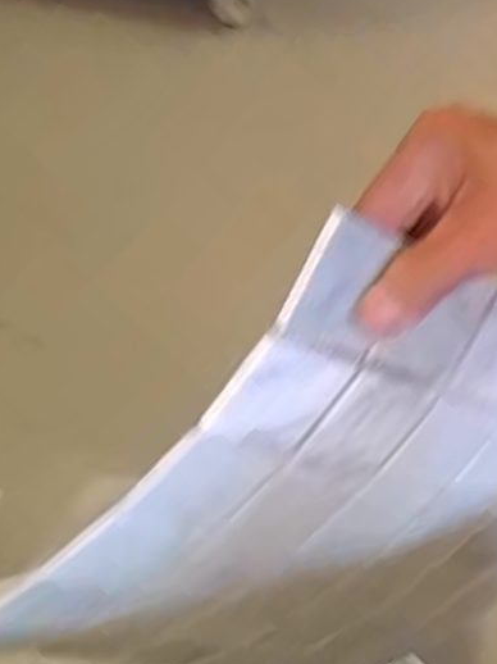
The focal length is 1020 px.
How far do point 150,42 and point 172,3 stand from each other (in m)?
0.093

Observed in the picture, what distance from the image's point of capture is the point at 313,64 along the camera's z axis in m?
1.860

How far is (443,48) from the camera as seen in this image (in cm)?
200.5

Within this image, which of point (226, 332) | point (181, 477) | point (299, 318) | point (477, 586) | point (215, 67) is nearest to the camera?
point (299, 318)

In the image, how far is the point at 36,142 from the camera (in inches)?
64.28

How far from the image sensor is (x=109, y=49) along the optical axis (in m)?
1.725

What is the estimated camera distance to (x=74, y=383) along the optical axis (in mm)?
1826

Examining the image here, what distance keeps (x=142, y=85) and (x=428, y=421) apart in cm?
143.7

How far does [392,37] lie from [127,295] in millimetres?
713

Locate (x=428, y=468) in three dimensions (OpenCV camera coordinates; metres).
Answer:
(0.082, 0.062, 0.460)

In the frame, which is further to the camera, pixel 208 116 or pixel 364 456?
pixel 208 116

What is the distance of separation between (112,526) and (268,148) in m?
1.524

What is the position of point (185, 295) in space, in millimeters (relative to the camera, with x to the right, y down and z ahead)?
(-117, -69, 1943)

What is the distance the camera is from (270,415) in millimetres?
396

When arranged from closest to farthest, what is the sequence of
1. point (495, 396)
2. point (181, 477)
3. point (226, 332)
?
point (181, 477)
point (495, 396)
point (226, 332)

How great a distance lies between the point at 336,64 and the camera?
6.169 ft

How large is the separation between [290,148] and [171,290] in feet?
1.123

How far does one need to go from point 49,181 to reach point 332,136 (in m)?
0.535

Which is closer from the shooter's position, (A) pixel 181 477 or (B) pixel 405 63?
(A) pixel 181 477

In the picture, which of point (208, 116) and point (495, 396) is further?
point (208, 116)

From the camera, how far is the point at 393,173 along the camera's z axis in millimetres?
372

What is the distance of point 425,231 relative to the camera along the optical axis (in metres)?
0.382

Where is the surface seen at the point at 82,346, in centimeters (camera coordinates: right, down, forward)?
(-28.7, 2.5, 182.3)
